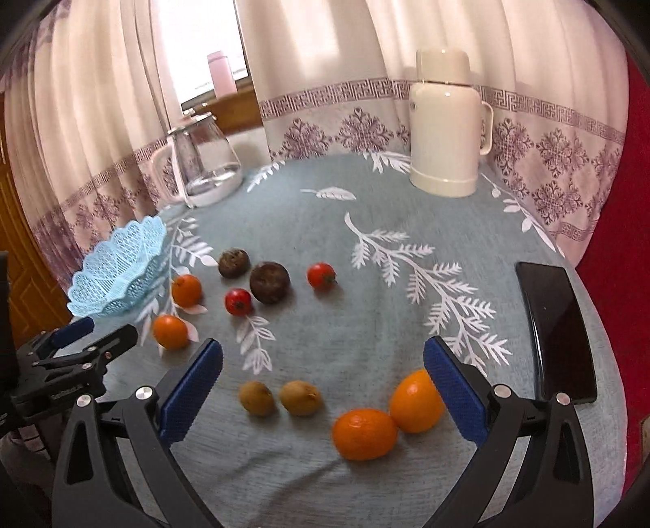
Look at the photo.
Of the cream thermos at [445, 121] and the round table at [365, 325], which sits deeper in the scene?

The cream thermos

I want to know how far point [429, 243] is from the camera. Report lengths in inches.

11.0 in

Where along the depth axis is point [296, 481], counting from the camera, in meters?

0.120 m

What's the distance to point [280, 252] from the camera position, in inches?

12.4 in

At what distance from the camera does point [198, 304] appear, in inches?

10.6 in

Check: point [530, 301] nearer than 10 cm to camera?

No

